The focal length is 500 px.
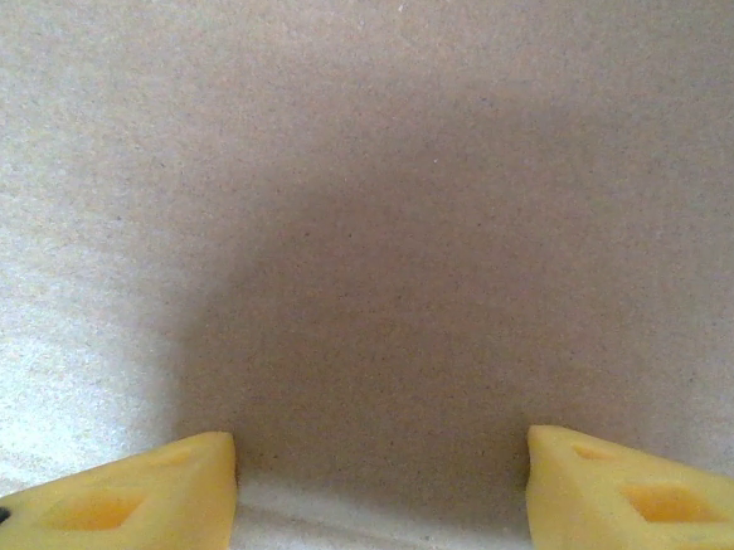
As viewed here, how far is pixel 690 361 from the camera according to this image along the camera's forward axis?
89 millimetres

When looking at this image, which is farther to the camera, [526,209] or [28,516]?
[526,209]

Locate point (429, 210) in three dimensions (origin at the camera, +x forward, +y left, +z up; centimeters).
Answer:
(8.6, -1.1, 1.1)

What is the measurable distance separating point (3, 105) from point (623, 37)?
10.7 centimetres

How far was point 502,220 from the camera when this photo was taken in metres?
0.086

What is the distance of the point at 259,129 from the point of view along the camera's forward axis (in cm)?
8.5

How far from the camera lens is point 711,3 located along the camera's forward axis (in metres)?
0.081

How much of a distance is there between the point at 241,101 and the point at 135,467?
6.2 centimetres

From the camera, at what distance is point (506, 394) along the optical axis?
9.0 centimetres

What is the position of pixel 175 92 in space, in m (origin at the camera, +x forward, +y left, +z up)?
(0.085, 0.033, 0.031)

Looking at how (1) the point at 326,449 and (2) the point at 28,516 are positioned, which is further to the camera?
(1) the point at 326,449

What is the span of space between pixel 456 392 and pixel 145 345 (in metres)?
0.057

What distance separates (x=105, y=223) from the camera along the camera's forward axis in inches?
3.45

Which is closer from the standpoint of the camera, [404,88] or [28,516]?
[28,516]

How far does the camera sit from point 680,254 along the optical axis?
0.086m

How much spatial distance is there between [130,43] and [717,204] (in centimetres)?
10.5

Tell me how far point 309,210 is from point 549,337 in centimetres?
4.8

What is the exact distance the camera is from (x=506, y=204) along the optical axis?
86mm

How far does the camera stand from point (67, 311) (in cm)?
9.0

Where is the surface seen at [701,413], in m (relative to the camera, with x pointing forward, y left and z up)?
(0.090, -0.061, -0.025)

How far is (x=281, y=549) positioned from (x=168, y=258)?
5.9 cm
